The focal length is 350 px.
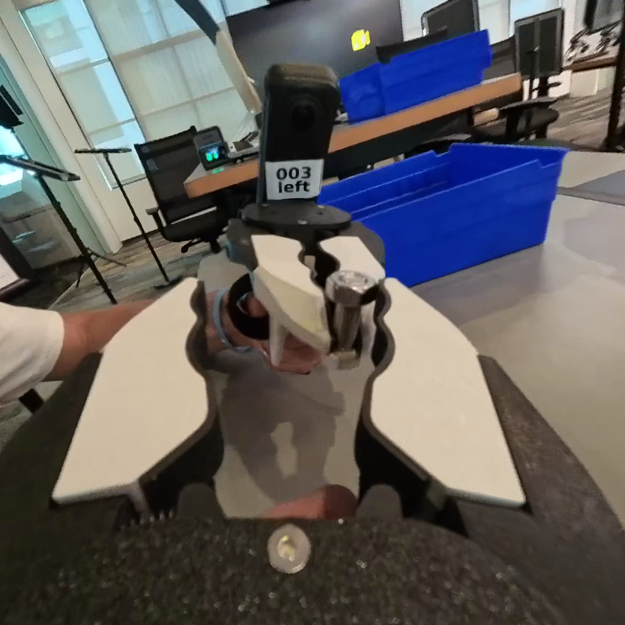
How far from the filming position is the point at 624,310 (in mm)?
305

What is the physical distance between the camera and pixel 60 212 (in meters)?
1.809

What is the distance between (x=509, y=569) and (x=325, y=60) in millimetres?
4206

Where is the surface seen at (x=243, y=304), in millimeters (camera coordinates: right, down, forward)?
(-41, -5, 201)

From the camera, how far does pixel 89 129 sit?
13.696 ft

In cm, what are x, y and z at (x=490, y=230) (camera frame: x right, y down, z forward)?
(19.5, -9.2, 40.0)

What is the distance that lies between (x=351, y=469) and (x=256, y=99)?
3.685 feet

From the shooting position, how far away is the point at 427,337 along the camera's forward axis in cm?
9.7

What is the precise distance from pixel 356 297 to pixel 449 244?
311 mm

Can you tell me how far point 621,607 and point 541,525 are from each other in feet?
0.037

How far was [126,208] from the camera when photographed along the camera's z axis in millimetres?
4532

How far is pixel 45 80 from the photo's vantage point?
3797 millimetres

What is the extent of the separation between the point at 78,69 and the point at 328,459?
5.486m

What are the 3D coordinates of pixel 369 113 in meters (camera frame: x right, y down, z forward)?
(0.132, -0.483, 0.842)

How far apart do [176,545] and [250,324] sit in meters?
0.155

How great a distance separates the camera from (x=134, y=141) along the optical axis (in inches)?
172.36

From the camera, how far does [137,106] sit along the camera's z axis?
421.3cm

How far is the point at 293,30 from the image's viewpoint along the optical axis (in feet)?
10.634
